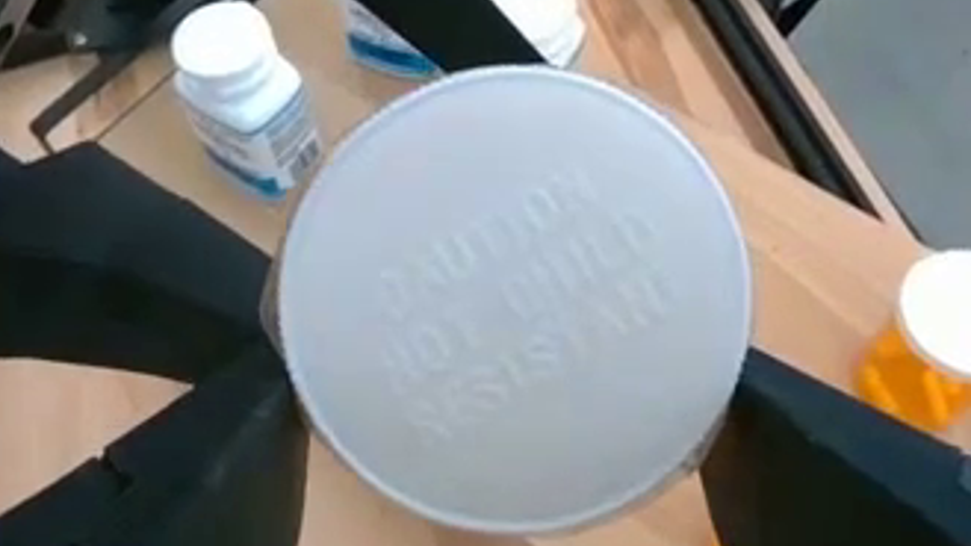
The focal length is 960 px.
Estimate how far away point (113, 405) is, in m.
0.548
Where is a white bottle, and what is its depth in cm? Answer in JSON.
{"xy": [240, 87], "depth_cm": 36.8}
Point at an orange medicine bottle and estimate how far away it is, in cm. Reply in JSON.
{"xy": [963, 343], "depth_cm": 29.9}
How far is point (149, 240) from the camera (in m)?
0.134
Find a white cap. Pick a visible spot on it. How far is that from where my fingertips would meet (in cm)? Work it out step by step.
Where the fingertips would meet: at (513, 369), depth ≈ 10.9 cm
White cap: at (517, 261), depth ≈ 9.1 cm
Ahead = object depth - fingertip depth = 9.1 - 10.9 = -1.8 cm
Right of the fingertips ≈ -0.1 cm
Down from the fingertips ≈ -1.3 cm
Straight-line distance = √(ahead² + right² + down²) = √((-1.8)² + (-0.1)² + (-1.3)²) = 2.2 cm
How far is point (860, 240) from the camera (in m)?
0.394
